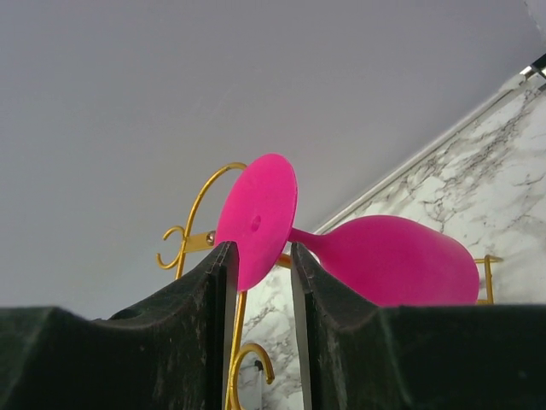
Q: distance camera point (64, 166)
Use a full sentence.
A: From the viewpoint of this photo, point (64, 166) is 0.399 metres away.
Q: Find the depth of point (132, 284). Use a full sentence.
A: Point (132, 284) has a depth from the camera of 0.660 metres.
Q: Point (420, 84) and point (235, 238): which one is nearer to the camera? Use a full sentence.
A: Of point (420, 84) and point (235, 238), the shallower in depth is point (235, 238).
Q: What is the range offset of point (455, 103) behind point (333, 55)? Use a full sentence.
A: Taking point (333, 55) as the reference, point (455, 103) is farther away by 0.088 metres.
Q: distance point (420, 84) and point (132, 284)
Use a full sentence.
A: The distance separating point (420, 84) and point (132, 284) is roughly 0.607 metres.
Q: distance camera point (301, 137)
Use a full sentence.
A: The distance between the lens and point (301, 137) is 0.449 metres.
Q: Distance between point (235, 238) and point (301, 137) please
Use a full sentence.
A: The segment joining point (235, 238) and point (301, 137) has a length of 0.294 metres.
